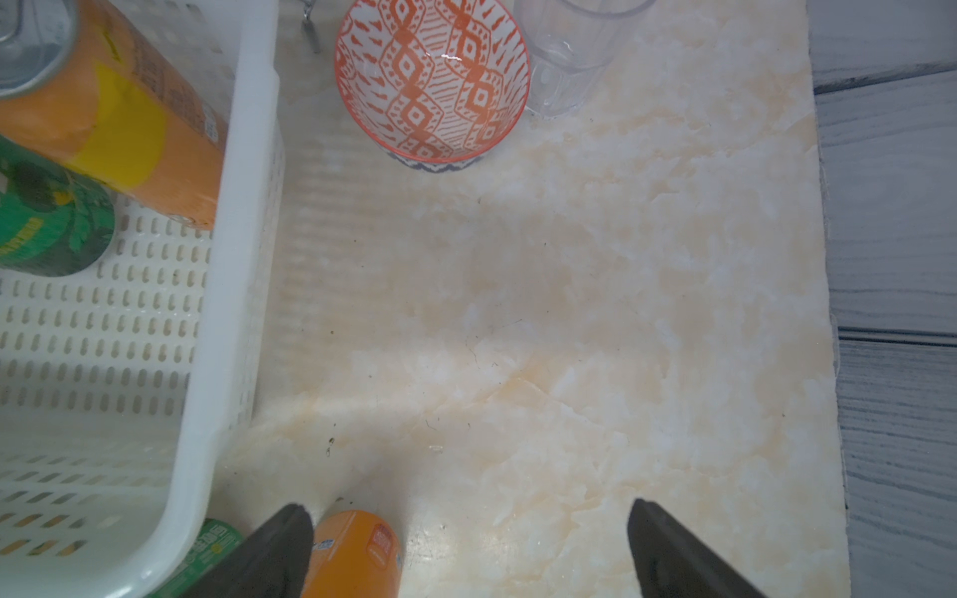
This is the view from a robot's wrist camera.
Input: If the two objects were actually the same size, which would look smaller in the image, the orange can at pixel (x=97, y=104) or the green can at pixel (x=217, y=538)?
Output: The green can.
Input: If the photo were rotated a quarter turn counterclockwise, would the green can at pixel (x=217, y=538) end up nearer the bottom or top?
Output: Bottom.
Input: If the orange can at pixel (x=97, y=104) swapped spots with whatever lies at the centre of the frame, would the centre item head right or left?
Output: Left.
